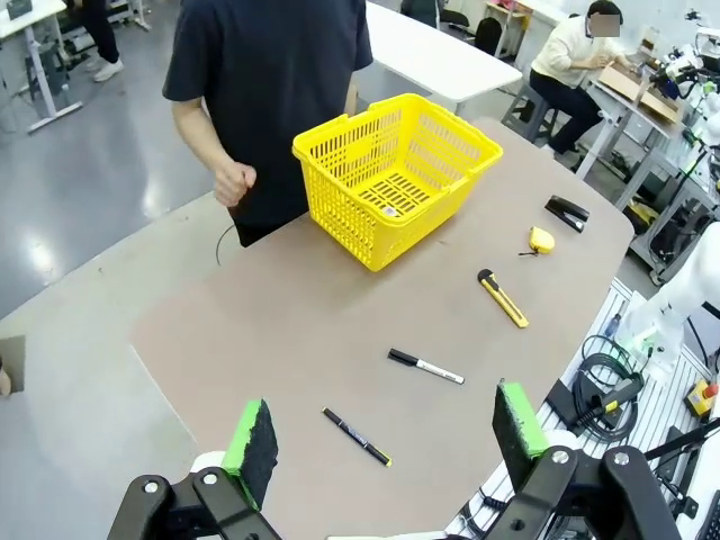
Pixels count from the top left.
**Checking: how far is the knife located at [502, 298] from my camera right now?
a) 0.184 m
b) 0.090 m
c) 0.376 m
d) 0.769 m**
d) 0.769 m

**Which is the more faraway one, the spot at [259, 288] or the pen located at [357, 435]?
a) the pen located at [357, 435]
b) the spot at [259, 288]**
b) the spot at [259, 288]

**Which of these two is further from the camera: the spot at [488, 149], the spot at [144, 197]?
a) the spot at [488, 149]
b) the spot at [144, 197]**
b) the spot at [144, 197]

